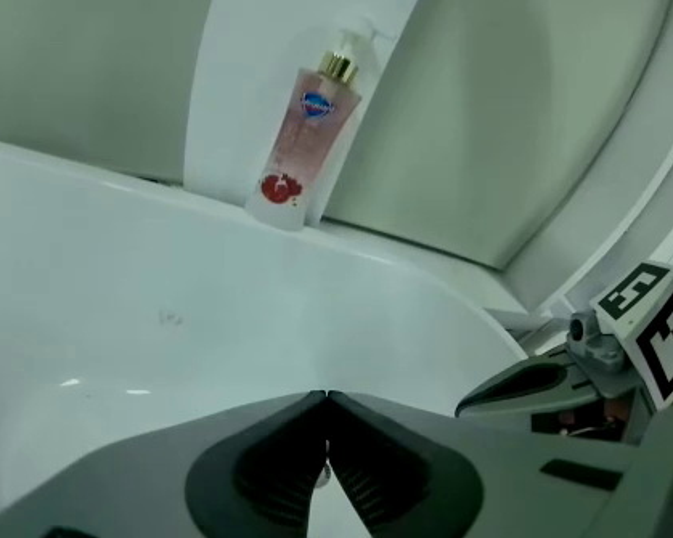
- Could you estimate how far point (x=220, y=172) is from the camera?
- 27.4 cm
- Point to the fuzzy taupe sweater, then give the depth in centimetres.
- I can't find the fuzzy taupe sweater in this picture.
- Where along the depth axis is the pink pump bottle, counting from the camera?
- 23.0 cm
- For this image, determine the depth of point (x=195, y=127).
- 22.9 cm
